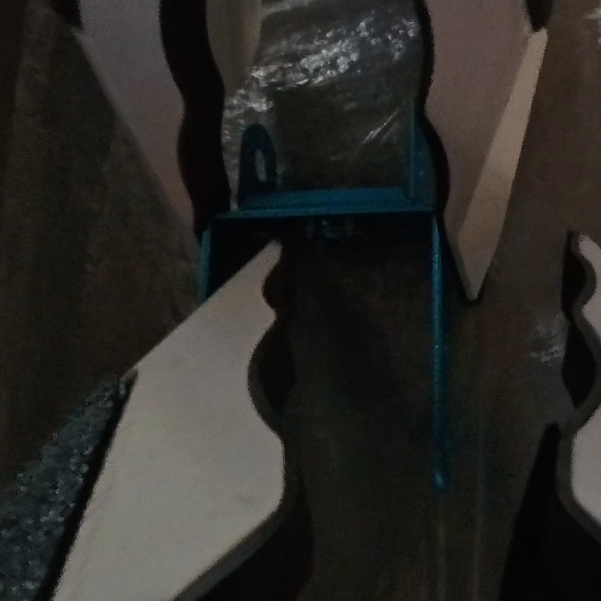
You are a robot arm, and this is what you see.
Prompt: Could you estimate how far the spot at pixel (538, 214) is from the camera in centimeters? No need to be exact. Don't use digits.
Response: fifteen centimetres

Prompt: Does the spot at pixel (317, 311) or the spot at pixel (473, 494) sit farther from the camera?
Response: the spot at pixel (317, 311)

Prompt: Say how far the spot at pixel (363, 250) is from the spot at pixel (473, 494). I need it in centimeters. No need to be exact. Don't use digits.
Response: seven centimetres

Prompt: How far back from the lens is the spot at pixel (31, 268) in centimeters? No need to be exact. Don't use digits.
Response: nineteen centimetres

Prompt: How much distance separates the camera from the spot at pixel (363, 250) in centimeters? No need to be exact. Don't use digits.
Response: sixteen centimetres

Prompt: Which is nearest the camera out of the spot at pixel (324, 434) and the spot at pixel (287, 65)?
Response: the spot at pixel (324, 434)

